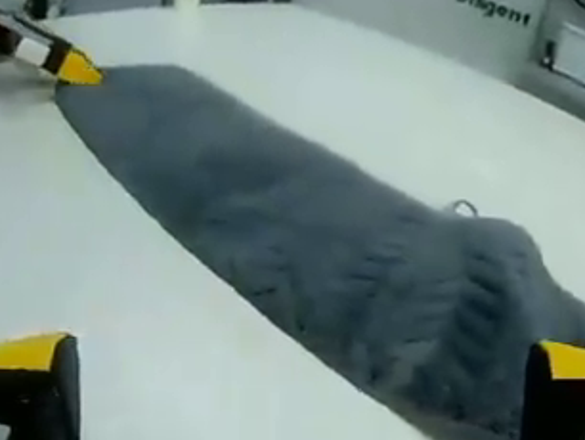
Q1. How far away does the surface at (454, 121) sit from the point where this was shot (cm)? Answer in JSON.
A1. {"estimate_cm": 53.2}

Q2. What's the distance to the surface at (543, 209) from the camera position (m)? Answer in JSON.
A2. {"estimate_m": 0.379}

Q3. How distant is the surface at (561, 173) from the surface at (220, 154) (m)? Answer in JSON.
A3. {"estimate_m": 0.462}

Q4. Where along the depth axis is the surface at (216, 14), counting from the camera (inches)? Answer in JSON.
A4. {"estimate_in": 31.9}

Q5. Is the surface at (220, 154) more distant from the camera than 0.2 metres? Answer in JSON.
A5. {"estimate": true}

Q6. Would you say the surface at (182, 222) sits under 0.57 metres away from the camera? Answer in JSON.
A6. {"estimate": true}

